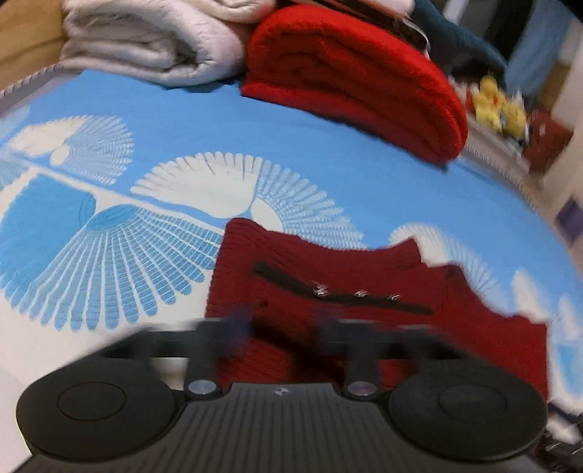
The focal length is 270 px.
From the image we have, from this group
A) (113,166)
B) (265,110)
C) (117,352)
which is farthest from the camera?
(265,110)

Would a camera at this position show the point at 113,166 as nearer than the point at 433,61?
Yes

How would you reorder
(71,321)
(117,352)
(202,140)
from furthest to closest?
(202,140)
(71,321)
(117,352)

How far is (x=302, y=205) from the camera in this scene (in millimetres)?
331

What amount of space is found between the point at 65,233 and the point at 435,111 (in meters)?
0.695

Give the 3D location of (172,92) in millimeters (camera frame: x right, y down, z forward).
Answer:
(-235, -317, 474)

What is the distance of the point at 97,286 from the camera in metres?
0.183

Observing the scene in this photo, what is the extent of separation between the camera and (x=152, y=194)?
270mm

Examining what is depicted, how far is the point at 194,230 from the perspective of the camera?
253mm

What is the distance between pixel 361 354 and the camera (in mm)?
79

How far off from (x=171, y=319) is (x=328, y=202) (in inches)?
9.56

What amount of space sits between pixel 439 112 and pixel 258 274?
580mm

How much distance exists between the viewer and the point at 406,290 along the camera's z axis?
233mm

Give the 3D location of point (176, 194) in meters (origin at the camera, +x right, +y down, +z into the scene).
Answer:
(-0.119, -0.054, 0.280)

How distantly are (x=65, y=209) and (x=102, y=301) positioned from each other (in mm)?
126

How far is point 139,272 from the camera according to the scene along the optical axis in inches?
8.11

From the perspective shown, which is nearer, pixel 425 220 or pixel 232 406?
pixel 232 406

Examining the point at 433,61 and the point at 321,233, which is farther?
the point at 433,61

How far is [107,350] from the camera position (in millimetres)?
74

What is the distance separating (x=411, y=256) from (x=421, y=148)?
1.523ft

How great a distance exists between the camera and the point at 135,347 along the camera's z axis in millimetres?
77

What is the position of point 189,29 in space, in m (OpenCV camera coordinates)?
(-0.190, -0.428, 0.396)

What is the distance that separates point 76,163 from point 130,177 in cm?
9.3
